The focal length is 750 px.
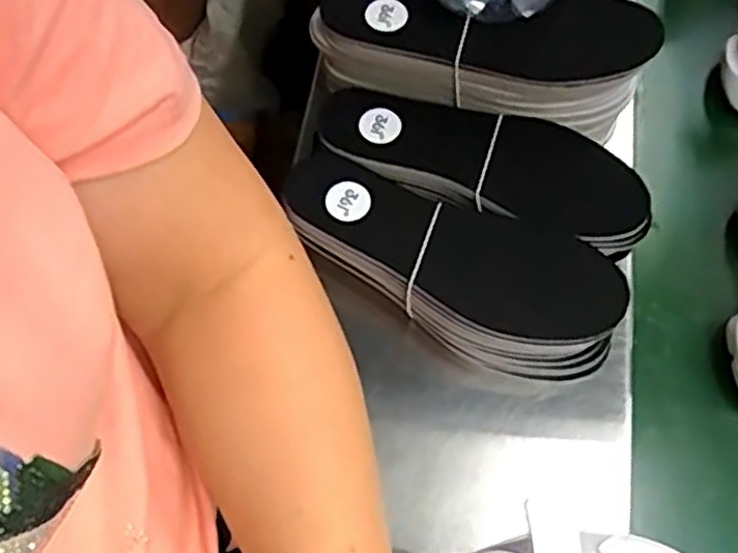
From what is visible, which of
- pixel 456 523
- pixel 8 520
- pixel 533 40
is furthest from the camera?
pixel 533 40

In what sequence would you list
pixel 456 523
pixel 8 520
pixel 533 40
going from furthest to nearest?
1. pixel 533 40
2. pixel 456 523
3. pixel 8 520

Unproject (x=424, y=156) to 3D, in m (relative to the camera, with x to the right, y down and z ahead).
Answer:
(0.035, -0.075, 0.469)

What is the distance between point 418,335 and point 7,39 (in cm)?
33.9

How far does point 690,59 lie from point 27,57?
54.8 cm

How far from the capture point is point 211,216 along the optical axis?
0.866ft

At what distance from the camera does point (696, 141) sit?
58.2 cm

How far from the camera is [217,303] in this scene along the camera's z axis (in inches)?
10.60

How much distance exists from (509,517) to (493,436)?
1.93 inches

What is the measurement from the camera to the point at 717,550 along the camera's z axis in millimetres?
426

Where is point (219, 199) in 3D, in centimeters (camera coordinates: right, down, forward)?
(-5.3, -2.7, 26.4)

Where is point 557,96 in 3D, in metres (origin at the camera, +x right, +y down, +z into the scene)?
(0.117, -0.112, 0.464)

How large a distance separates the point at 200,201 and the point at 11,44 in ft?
0.279

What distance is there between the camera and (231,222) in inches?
10.60

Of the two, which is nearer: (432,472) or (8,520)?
(8,520)

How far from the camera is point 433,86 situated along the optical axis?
0.480 m

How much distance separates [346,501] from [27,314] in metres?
0.137

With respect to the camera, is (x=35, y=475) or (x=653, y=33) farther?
(x=653, y=33)

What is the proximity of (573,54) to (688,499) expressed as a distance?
0.276 metres

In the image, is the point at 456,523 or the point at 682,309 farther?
the point at 682,309

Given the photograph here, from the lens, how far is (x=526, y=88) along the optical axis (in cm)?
45.7

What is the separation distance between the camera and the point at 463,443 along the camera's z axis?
0.445 m

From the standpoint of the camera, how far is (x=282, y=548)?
262mm
